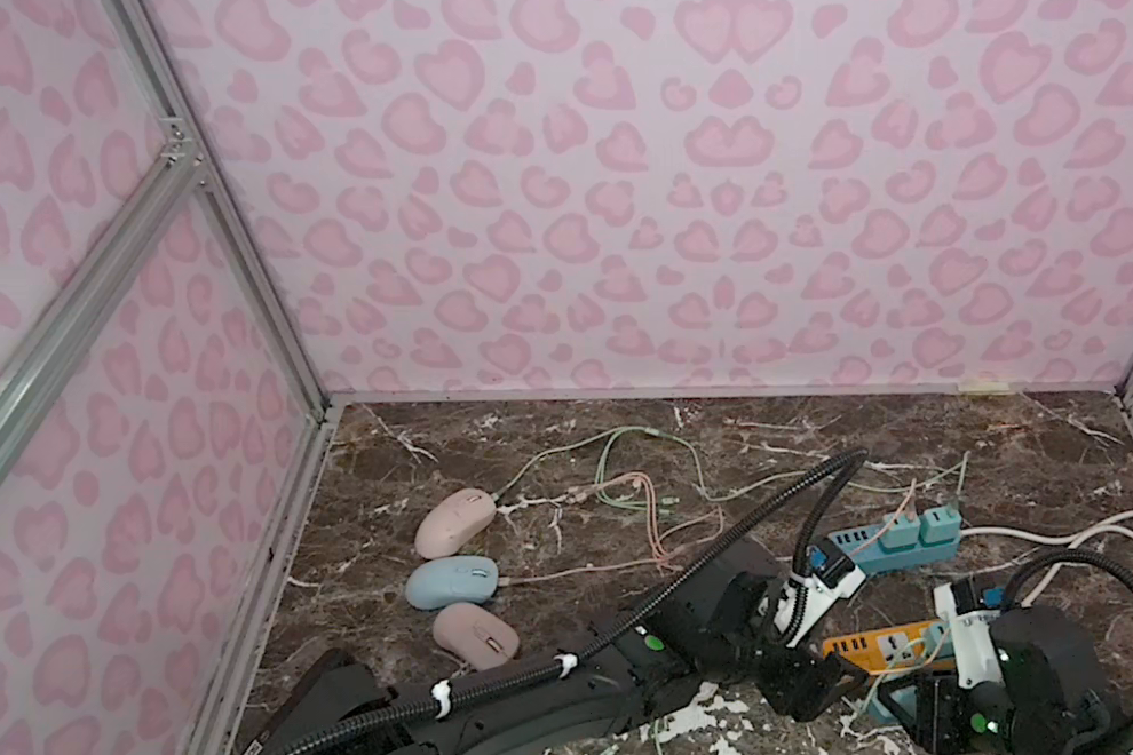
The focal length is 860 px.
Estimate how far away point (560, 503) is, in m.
1.121
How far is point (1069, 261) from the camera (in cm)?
112.2
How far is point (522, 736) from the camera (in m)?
0.530
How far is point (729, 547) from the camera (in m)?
0.601
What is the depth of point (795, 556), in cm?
70.9
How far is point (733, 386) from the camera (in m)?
1.275
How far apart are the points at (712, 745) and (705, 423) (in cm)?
46.7
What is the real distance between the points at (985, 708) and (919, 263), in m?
0.628
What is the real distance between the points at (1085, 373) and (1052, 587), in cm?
40.2
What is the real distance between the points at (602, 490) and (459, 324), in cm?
31.1
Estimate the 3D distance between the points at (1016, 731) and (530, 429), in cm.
76.6
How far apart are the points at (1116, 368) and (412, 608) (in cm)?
104.0
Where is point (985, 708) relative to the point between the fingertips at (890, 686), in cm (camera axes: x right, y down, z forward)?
4.8, -1.3, -12.0
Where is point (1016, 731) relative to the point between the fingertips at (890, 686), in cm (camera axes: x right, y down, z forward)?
6.1, -0.4, -15.0
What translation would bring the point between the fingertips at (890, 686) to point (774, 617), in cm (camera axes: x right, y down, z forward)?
-12.0, -8.1, -8.4
